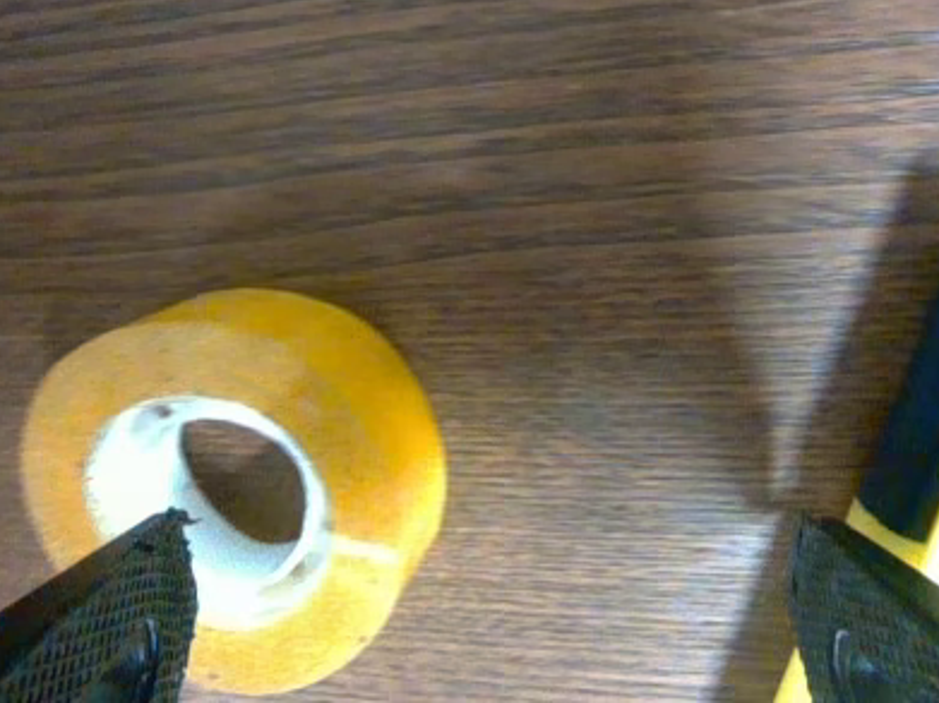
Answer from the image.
How far apart are the fingertips and the tape roll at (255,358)?
(a) 8.2 cm
(b) 1.8 cm
(c) 3.9 cm
c
